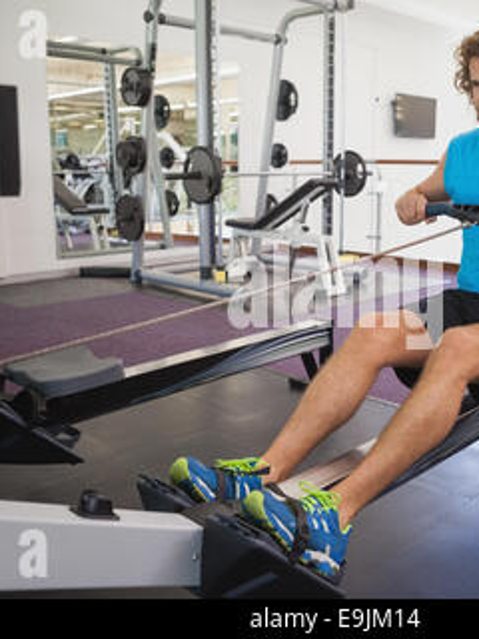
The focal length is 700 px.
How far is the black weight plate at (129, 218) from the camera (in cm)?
430.5
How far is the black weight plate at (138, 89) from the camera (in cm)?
425.8
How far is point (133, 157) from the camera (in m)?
4.133
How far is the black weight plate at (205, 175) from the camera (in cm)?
382.4
